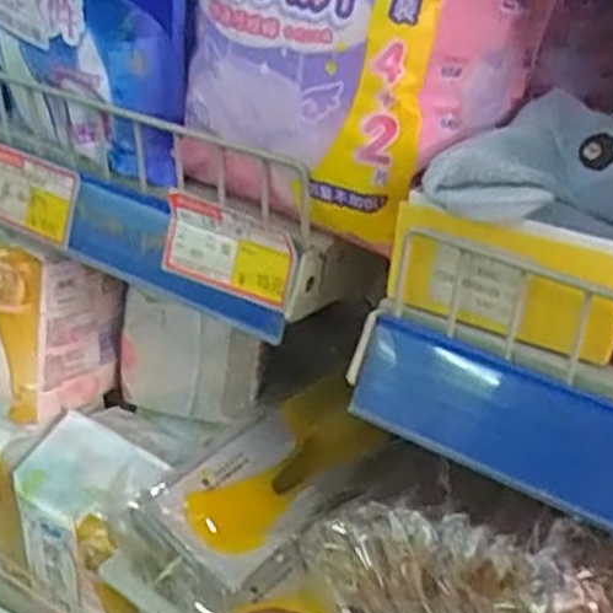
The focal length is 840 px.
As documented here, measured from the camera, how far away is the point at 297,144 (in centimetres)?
35.0

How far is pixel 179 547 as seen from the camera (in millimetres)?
420

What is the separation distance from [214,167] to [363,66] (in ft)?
0.33

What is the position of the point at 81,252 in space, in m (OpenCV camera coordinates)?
(-0.111, -0.027, 0.424)

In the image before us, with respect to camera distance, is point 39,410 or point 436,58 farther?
point 39,410

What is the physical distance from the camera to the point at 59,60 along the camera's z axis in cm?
40.9

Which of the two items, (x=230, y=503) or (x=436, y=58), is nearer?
(x=436, y=58)

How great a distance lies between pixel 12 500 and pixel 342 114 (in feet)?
1.04

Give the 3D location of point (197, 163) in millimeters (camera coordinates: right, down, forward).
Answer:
(-51, -67, 399)

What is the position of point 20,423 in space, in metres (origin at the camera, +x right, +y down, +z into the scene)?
(-0.170, 0.070, 0.514)

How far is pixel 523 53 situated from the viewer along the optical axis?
1.230 ft

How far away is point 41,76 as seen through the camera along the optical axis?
42.2cm

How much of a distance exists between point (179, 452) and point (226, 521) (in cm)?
9.5

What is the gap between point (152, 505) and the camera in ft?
1.39

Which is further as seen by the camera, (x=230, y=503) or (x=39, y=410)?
(x=39, y=410)

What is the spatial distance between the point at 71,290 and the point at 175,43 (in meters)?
0.18

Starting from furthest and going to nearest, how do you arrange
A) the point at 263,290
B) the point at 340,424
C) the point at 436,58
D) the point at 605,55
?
the point at 340,424, the point at 605,55, the point at 263,290, the point at 436,58

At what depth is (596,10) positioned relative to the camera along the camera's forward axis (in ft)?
1.47

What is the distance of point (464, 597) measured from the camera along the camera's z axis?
15.24 inches

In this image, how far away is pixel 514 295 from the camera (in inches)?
12.43

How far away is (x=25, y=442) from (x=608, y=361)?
0.35 metres

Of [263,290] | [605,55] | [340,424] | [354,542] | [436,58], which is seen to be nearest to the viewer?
[436,58]

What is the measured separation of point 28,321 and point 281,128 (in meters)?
0.21
